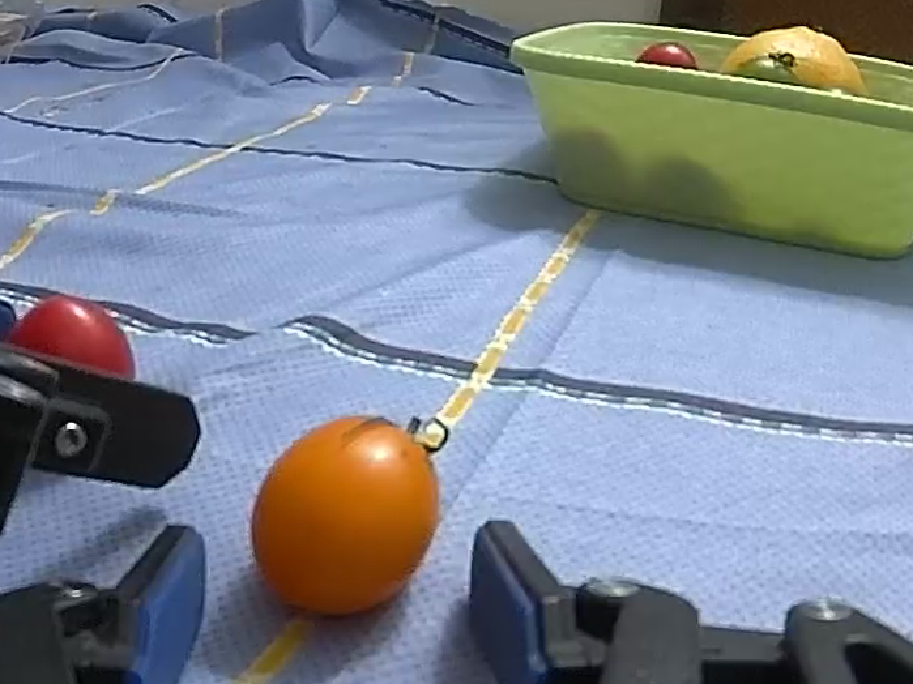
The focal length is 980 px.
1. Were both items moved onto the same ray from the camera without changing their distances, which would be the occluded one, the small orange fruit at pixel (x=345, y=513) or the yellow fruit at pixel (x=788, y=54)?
The yellow fruit.
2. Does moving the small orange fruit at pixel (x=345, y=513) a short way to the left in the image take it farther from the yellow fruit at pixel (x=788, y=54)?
Yes.
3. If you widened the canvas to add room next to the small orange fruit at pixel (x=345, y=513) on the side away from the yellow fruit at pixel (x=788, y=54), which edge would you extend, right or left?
Left.
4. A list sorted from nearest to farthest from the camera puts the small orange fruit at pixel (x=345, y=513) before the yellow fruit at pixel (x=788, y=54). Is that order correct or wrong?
Correct.
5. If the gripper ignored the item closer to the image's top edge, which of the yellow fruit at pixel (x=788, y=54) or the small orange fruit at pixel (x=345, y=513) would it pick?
The small orange fruit.
